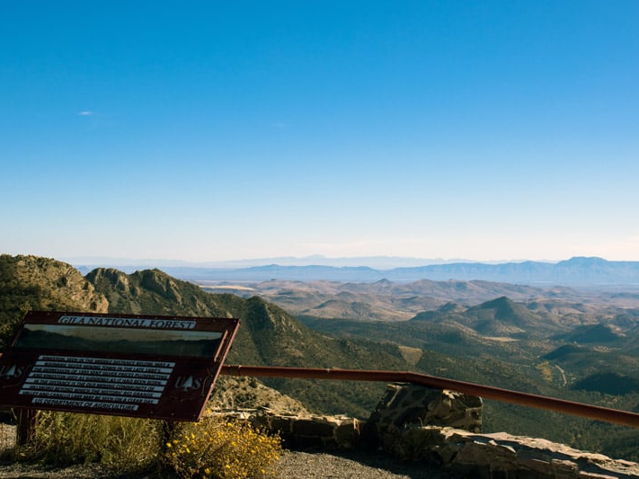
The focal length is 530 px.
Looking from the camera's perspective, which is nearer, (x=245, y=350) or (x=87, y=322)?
(x=87, y=322)

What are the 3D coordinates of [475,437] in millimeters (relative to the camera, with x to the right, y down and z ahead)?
(1968, 2495, 6683)

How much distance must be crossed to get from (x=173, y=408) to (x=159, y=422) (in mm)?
1333

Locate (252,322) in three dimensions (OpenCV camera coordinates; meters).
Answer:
(-9.43, 11.56, 73.14)

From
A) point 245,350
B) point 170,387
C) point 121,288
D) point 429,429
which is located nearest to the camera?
point 170,387

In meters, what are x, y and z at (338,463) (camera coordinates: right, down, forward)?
(0.24, 2.88, 6.78)

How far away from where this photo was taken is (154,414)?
5.42 m

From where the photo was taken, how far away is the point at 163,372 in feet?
19.1

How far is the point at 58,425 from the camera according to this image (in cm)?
650

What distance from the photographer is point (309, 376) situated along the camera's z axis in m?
7.24

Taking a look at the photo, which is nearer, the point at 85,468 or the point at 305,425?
the point at 85,468

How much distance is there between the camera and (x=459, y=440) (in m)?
6.69

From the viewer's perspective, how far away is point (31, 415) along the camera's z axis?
6529 millimetres

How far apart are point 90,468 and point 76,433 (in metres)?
0.50

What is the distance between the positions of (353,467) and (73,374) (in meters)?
3.58

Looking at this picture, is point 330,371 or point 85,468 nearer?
point 85,468

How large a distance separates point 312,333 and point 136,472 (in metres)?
73.9

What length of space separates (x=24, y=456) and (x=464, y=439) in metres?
5.43

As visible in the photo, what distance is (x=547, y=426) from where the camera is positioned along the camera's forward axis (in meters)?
69.6

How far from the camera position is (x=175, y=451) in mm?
5930

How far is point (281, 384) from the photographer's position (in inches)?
2165

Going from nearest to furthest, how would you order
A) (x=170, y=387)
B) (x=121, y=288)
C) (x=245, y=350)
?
(x=170, y=387) → (x=245, y=350) → (x=121, y=288)

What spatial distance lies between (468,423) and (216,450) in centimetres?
389
